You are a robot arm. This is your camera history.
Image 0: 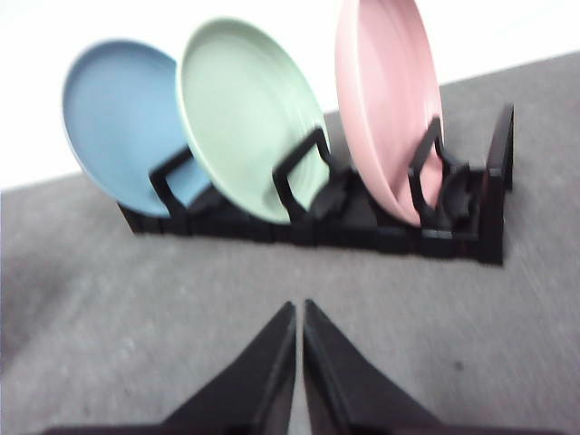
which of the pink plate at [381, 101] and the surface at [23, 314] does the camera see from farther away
the surface at [23, 314]
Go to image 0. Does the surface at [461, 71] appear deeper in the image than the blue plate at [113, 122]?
yes
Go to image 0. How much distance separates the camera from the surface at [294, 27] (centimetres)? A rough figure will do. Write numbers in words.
sixty-five centimetres
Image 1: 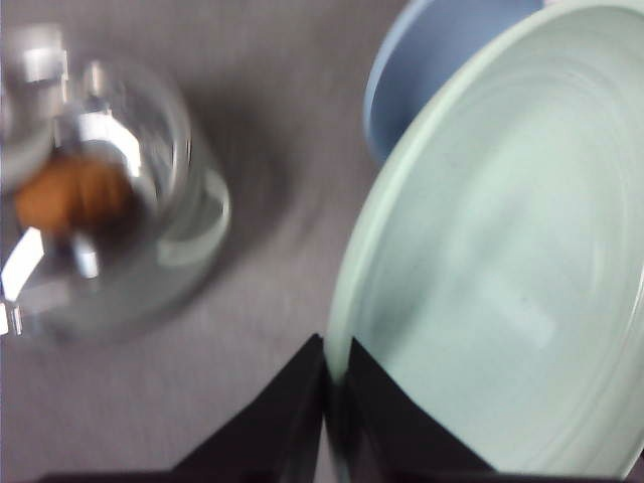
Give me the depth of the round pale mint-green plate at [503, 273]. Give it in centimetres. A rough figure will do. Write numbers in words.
seventeen centimetres
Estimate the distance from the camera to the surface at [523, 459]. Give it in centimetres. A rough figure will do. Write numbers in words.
eighteen centimetres
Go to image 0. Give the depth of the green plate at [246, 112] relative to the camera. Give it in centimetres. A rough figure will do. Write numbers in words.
forty-one centimetres
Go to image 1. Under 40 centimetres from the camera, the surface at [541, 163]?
yes
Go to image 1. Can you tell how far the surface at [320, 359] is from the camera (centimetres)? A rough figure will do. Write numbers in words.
eleven centimetres
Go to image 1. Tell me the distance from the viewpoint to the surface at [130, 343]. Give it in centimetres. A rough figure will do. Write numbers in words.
forty-three centimetres
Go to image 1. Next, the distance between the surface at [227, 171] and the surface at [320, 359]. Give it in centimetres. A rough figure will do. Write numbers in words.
forty-one centimetres
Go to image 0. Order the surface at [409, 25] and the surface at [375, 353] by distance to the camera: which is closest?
the surface at [375, 353]
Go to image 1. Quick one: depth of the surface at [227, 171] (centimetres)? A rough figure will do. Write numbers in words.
forty-nine centimetres
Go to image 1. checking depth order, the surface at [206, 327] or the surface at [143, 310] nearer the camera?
the surface at [143, 310]
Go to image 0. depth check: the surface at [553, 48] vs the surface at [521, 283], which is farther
the surface at [553, 48]
